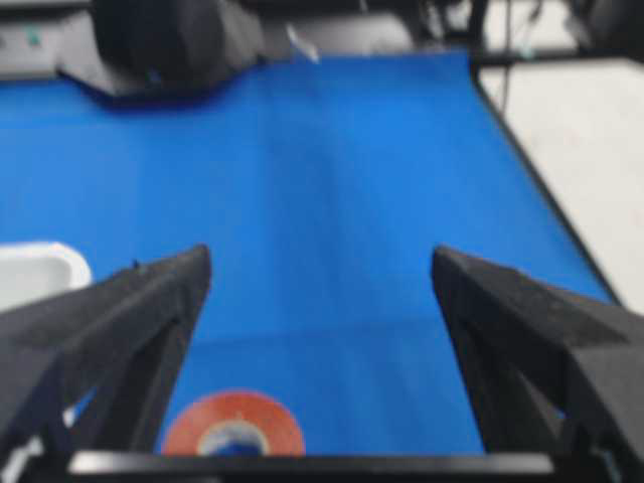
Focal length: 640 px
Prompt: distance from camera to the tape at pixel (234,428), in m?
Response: 0.352

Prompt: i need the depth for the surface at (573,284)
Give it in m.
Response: 0.474

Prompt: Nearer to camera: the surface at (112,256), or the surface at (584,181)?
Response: surface at (112,256)

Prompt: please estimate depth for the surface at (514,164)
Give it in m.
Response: 0.579

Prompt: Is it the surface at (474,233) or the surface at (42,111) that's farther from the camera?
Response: surface at (42,111)

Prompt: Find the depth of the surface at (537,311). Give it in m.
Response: 0.109

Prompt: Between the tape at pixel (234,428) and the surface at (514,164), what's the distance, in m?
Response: 0.363

